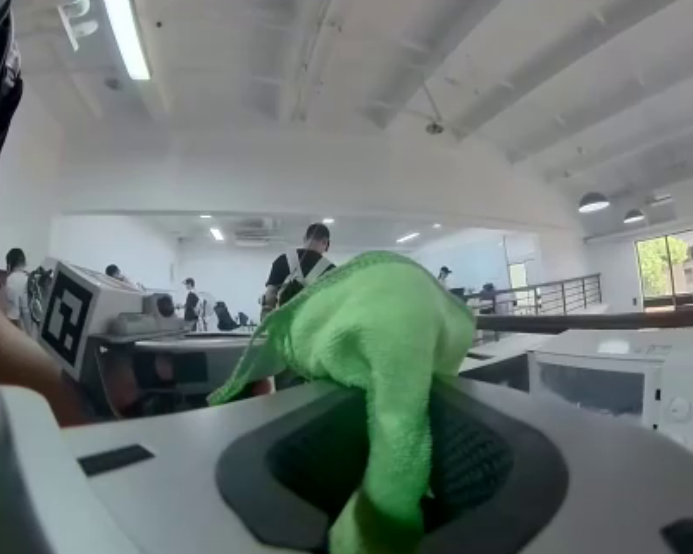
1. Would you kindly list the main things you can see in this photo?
I can see a green cloth, several people, a black-and-white square marker, a railing, ceiling lights, a window and some white equipment.
2. depth from camera for the cloth at (364, 363)
[meters]
0.10 meters
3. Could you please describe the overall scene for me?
This is a bright indoor room with white walls, a high beamed ceiling and several people in the background. A bright green cloth fills the middle of the close-up view, in front of a pale surface with a dark opening. White equipment stands on both sides, and a window at the right shows greenery outside.
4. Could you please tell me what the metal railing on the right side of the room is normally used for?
A railing like that is normally used to keep people from falling and to give them something to hold.
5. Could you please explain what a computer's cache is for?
A cache keeps frequently used data close at hand so that the computer can get to it faster.
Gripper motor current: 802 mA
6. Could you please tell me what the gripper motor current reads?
The gripper motor current reads 802 mA.
7. From this vantage point, how far off is point (464, 390)? [meters]
0.08 meters
